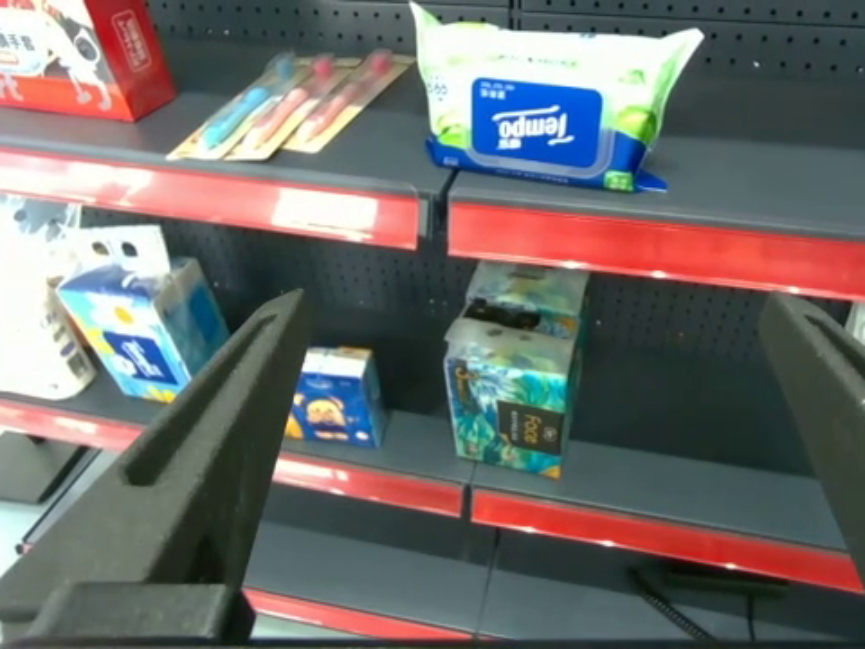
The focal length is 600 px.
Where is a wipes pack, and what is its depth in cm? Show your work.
Location: (561, 110)
Edges: (425, 88), (663, 111)
Apparent size = sqrt((663 - 425)^2 + (111 - 88)^2) = 239 px
Actual size: about 17.0 cm
Distance = focal length * actual size / apparent size = 600 * 17.0 / 239 = 42.7 cm
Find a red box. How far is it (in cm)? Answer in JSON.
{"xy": [27, 53], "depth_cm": 51.6}
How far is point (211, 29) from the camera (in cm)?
68.9
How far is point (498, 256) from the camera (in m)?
0.446
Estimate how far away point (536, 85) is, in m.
0.411
